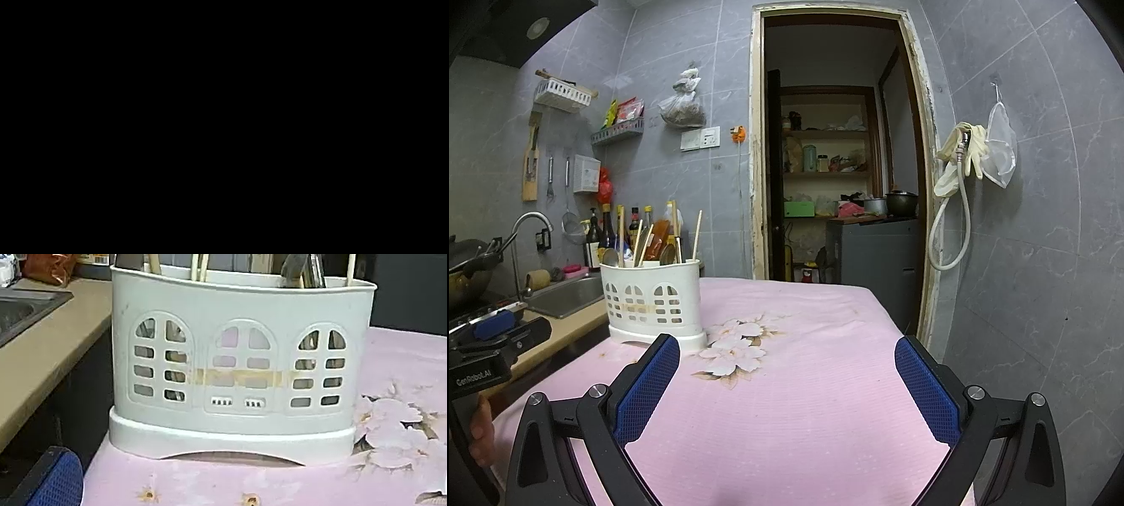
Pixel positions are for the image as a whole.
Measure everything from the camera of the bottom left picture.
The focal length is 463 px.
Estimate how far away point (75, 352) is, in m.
0.491
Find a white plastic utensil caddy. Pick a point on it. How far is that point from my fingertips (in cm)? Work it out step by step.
Where the fingertips would meet: at (259, 442), depth ≈ 13.1 cm
White plastic utensil caddy: at (243, 369), depth ≈ 29.8 cm
Ahead = object depth - fingertip depth = 29.8 - 13.1 = 16.7 cm
Right of the fingertips ≈ -1.0 cm
Down from the fingertips ≈ -0.5 cm
Total distance = √(ahead² + right² + down²) = √(16.7² + (-1.0)² + (-0.5)²) = 16.7 cm
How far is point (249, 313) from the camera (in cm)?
28.9
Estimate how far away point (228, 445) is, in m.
0.307
